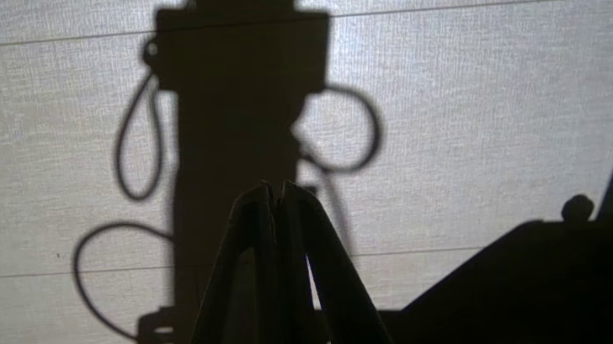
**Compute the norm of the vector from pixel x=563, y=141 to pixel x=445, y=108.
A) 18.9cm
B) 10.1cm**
B) 10.1cm

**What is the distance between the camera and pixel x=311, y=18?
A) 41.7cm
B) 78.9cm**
A) 41.7cm

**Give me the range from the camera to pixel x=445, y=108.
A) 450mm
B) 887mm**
A) 450mm

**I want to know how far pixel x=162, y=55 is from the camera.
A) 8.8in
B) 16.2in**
B) 16.2in

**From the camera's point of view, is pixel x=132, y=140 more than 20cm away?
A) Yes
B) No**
A) Yes

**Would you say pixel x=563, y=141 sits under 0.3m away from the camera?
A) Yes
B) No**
B) No

